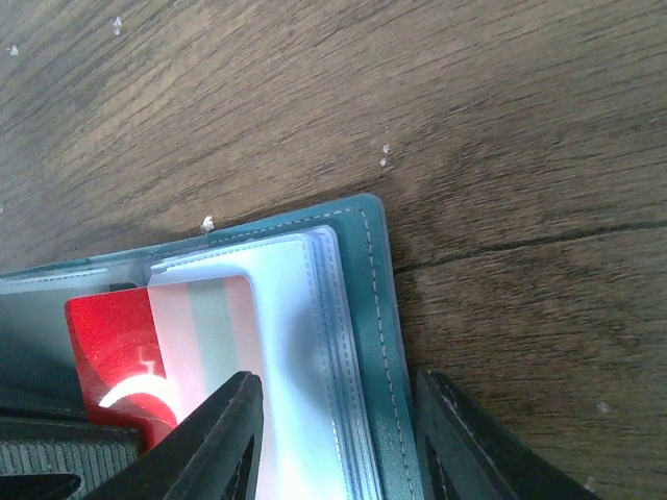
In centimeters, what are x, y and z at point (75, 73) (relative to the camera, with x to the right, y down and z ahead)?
(-10.3, -7.1, 16.2)

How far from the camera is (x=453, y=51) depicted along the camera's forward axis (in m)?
0.092

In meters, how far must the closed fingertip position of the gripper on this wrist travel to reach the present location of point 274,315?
0.025

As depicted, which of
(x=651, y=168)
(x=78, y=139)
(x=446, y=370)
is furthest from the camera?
(x=78, y=139)

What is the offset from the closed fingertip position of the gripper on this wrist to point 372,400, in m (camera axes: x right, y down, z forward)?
(0.008, 0.001, 0.001)

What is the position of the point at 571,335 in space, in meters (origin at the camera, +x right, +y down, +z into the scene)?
(0.049, 0.018, 0.083)

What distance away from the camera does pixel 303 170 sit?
0.112 m

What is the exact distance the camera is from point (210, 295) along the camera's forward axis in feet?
0.360

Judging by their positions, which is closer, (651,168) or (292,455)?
(651,168)

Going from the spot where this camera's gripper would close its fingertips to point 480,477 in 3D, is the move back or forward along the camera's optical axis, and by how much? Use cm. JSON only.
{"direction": "back", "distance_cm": 3.6}

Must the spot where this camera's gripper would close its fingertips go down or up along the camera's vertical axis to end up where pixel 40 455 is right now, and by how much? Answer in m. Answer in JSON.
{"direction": "down", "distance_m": 0.018}

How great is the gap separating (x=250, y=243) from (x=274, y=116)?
39 millimetres

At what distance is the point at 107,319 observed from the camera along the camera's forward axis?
11.3cm

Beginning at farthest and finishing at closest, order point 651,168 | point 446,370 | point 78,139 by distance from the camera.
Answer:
point 78,139 → point 446,370 → point 651,168

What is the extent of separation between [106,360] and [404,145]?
3.95 inches

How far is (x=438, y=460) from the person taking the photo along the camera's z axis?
84 mm

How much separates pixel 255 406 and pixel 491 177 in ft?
0.239

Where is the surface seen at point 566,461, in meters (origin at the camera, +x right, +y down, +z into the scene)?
(0.049, 0.044, 0.084)

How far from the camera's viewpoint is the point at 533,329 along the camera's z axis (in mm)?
86

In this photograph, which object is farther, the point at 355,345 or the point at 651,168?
the point at 355,345

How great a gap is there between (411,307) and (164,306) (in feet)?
0.220

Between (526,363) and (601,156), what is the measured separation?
1.77 inches

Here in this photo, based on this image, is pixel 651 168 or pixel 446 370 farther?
pixel 446 370

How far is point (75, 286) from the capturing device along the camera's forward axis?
0.124 metres

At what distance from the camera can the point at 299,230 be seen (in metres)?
0.101

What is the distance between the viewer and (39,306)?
5.01 inches

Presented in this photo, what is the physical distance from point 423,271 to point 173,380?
76mm
